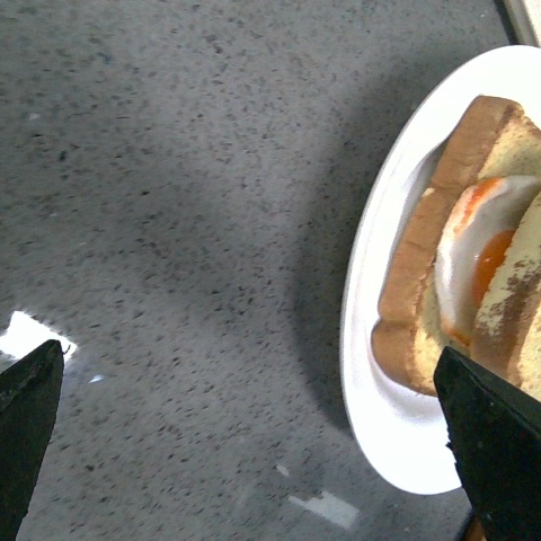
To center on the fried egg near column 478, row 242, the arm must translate right.
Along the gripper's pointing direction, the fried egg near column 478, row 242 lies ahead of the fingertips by 9.9 cm.
